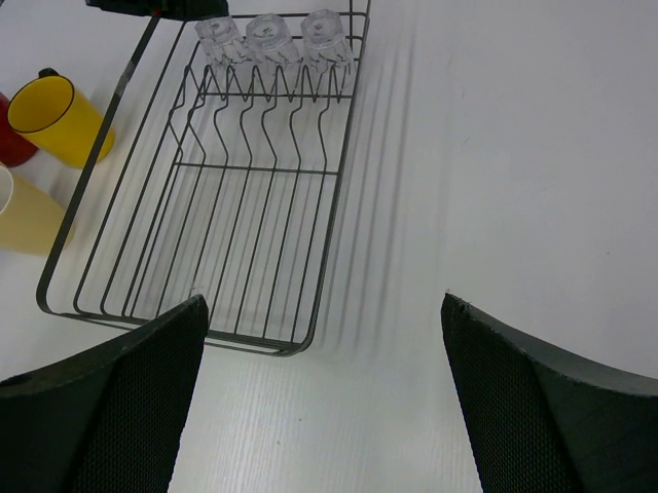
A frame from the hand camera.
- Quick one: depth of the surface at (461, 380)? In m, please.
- 0.125 m.
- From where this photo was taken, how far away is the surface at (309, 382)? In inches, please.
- 15.5 in.
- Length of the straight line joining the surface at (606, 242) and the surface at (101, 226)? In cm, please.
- 56.9 cm.
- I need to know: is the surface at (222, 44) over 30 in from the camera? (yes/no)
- No.
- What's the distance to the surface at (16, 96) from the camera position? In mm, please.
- 490 mm.
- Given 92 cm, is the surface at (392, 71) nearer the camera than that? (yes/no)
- Yes.
